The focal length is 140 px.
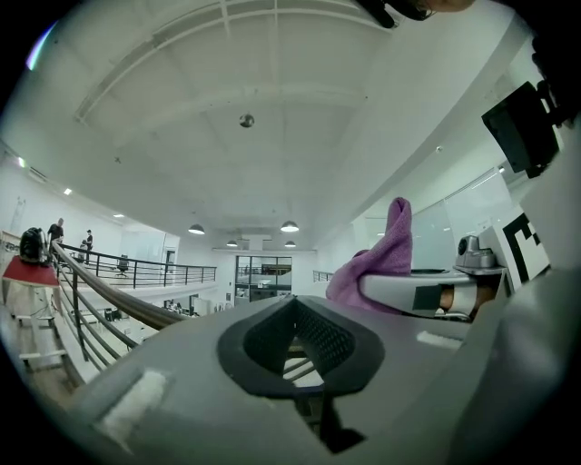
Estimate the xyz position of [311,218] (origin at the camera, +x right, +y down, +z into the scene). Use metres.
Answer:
(0.851, -0.474, 5.779)

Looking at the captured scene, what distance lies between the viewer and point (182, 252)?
4772 millimetres

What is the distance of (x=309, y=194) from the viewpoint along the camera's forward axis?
4.308 m

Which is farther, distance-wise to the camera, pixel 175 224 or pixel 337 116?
pixel 175 224

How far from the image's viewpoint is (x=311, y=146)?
8.751 feet

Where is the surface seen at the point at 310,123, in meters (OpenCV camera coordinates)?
(0.332, -1.951, 2.129)

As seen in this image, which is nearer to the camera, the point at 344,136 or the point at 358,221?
the point at 344,136

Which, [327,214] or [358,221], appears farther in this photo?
[327,214]

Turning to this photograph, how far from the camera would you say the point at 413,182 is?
2.574 meters

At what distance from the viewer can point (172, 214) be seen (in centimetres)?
400.4

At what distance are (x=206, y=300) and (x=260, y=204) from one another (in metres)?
6.166

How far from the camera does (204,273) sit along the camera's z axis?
19.993 feet

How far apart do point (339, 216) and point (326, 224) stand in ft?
4.020

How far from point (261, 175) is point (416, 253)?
4427 millimetres

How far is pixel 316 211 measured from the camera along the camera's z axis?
5228 mm

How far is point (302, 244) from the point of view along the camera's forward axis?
7.174 metres

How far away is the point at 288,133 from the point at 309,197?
2.289 meters

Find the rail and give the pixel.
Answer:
(110,291)

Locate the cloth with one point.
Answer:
(381, 262)
